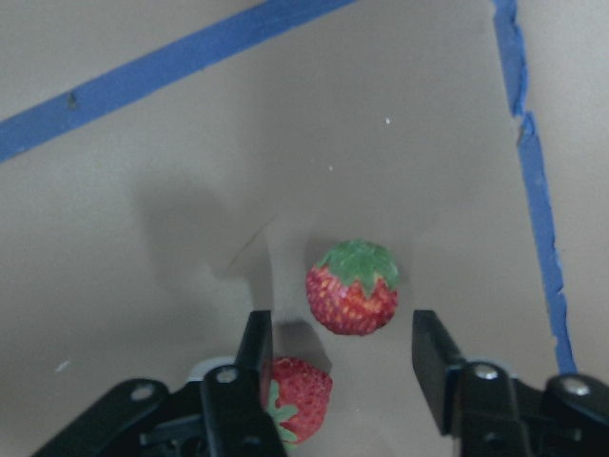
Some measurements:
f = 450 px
Judging by eye, the strawberry at (352,294) is 140 millimetres from the camera.
The tool-frame vertical offset from the gripper line to the strawberry at (352,294) comes out to 21 millimetres up.
